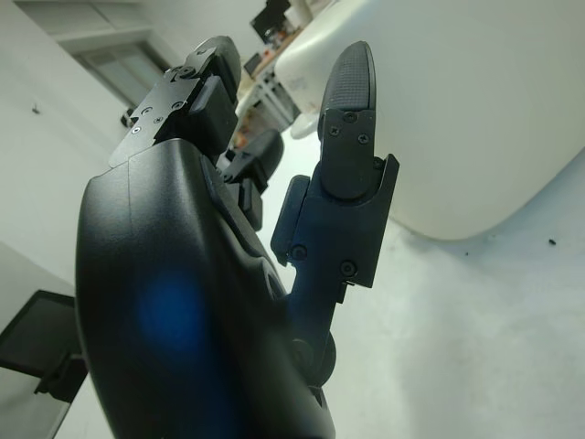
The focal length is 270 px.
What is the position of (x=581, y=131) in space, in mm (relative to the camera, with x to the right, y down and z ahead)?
(170, -46, 150)

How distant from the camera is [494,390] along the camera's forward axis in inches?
4.90

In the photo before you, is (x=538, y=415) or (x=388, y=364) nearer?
(x=538, y=415)

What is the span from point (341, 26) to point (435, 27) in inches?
1.62

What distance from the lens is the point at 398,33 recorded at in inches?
4.58

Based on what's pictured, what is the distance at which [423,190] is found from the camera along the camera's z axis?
15.6cm

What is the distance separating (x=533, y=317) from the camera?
0.132 metres

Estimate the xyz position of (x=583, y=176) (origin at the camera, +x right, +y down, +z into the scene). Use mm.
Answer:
(177, -21, 156)

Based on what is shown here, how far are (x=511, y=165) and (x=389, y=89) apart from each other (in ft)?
0.283

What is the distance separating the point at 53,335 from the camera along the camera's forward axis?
94.5cm

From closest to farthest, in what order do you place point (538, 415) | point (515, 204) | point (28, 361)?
point (538, 415), point (515, 204), point (28, 361)

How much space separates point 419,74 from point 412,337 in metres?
0.145

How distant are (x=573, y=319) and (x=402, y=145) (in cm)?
11.3

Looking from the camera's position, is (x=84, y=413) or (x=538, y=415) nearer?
(x=538, y=415)

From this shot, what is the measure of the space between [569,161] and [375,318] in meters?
0.151

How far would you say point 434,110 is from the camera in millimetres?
132

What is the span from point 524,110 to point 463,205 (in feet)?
0.184

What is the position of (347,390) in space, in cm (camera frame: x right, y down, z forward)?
(3.9, 11.1, 16.9)

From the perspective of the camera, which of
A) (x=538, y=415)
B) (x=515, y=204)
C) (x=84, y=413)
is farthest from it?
(x=84, y=413)

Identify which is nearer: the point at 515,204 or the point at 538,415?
the point at 538,415

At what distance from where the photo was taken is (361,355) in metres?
0.177

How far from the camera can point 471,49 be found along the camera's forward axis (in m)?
0.122

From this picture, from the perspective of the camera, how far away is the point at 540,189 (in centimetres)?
16.0
